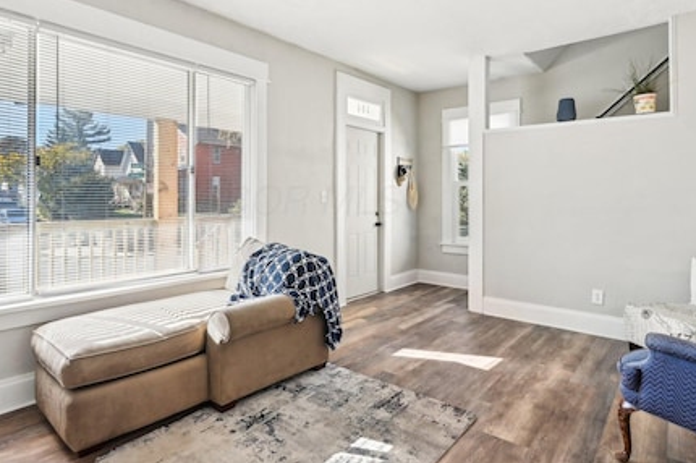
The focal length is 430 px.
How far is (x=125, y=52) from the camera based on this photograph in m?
2.65

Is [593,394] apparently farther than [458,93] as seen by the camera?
No

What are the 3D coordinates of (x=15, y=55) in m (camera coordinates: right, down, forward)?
(-1.89, -1.00, 2.16)

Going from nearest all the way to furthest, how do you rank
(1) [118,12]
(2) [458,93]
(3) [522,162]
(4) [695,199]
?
(1) [118,12], (4) [695,199], (3) [522,162], (2) [458,93]

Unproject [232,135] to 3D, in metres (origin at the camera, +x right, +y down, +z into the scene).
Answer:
(-0.99, -0.82, 3.47)

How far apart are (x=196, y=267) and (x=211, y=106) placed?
1.29 m

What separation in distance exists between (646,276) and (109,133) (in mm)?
4288

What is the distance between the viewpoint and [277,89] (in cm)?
378

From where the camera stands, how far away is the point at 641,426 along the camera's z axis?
8.31 ft

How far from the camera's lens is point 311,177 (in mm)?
4216

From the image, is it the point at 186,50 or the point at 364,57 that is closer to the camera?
the point at 186,50

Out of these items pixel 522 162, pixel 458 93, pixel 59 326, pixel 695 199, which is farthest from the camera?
pixel 458 93

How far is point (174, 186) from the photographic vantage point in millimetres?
3055

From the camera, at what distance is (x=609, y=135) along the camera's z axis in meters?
3.91

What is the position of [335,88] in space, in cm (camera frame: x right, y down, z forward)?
(-15, -153, 446)

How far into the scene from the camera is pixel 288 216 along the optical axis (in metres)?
3.98

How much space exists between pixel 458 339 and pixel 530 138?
2.02 meters

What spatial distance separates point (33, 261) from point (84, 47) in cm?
136

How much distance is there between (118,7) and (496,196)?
146 inches

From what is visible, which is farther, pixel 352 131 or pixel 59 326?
pixel 352 131

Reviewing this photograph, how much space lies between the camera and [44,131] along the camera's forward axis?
7.56 ft

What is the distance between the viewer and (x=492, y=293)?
458cm

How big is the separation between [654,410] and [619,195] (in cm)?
241
